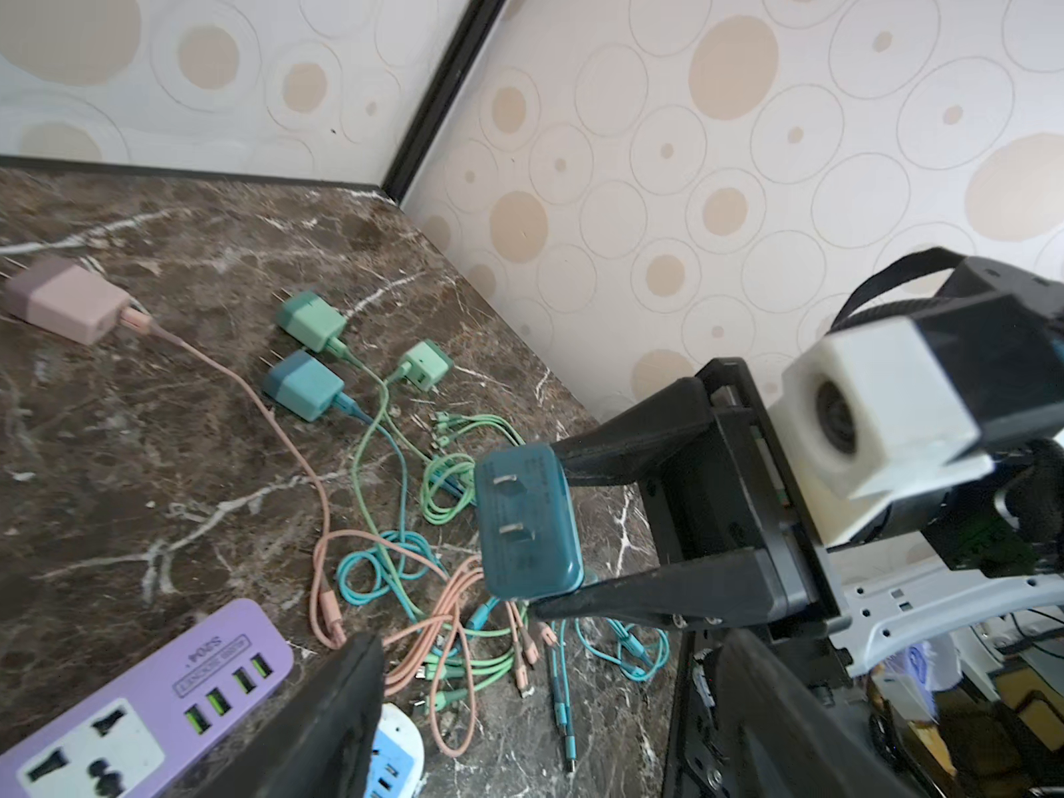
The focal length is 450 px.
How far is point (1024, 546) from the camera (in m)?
0.199
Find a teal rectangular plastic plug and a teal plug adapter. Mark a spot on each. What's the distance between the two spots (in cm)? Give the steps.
Teal rectangular plastic plug: pixel (298, 384), depth ≈ 36.2 cm
Teal plug adapter: pixel (529, 541), depth ≈ 13.1 cm
Gap in the image plane ≈ 20.2 cm
Depth gap = 36.2 - 13.1 = 23.1 cm
Total distance = √(gap in the image plane² + depth gap²) = √(20.2² + 23.1²) = 30.7 cm
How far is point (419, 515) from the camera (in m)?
0.389
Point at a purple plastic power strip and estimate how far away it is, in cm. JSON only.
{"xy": [126, 741], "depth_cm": 19.1}
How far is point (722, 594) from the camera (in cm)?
14.4
